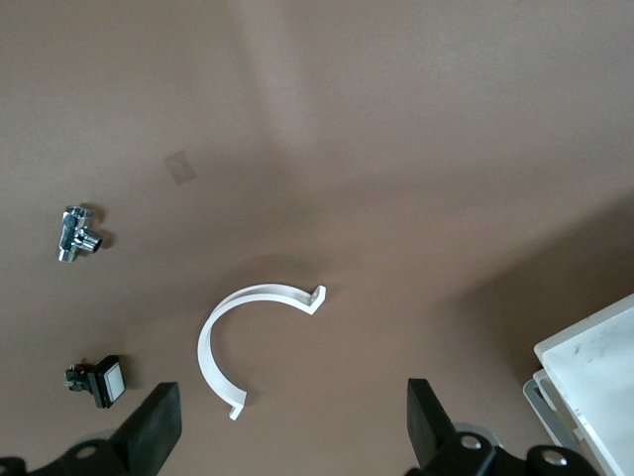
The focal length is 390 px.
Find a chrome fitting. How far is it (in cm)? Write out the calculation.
Position in the image: (74, 233)
Edge pixels: (80, 206), (80, 251)
Size in the image = 251 - 206 = 45 px
True size ~ 4.7 cm
Depth = focal length * true size / size in the image = 390 * 4.7 / 45 = 40.7 cm
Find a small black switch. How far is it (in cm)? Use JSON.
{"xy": [97, 382], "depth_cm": 42.9}
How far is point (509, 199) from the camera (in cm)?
39.4
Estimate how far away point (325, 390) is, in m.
0.472
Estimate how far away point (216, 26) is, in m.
0.340
